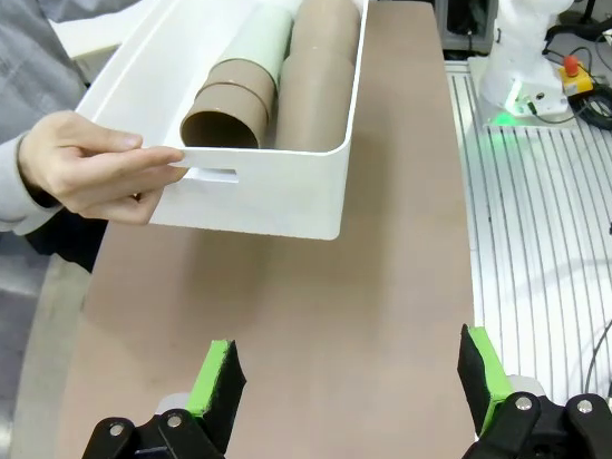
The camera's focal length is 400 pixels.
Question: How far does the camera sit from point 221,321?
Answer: Close to 55.4 centimeters.

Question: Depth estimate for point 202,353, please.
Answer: Its depth is about 53.4 centimeters.

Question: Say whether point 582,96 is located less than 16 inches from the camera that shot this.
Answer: no

